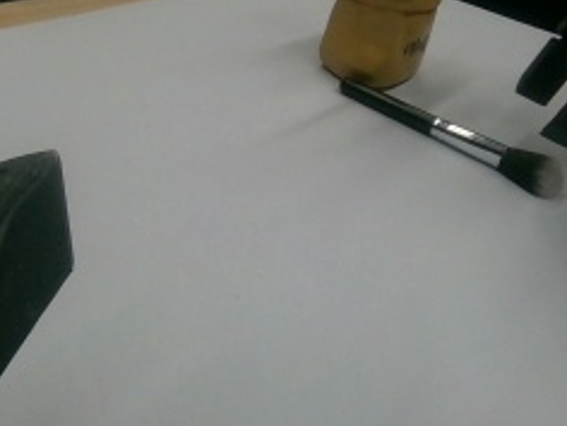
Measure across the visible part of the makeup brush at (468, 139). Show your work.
Actual size ~ 14.5 cm
Endpoints: (350, 80), (561, 185)
Size in the image = sqrt((561 - 350)**2 + (185 - 80)**2) = 236 px
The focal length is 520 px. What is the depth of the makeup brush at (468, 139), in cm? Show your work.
Depth = focal length * actual size / size in the image = 520 * 14.5 / 236 = 31.9 cm
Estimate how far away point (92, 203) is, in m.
0.244
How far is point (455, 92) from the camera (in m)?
0.395
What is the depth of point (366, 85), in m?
0.360
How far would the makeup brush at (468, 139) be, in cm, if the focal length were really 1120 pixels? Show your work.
Depth = focal length * actual size / size in the image = 1120 * 14.5 / 236 = 68.8 cm
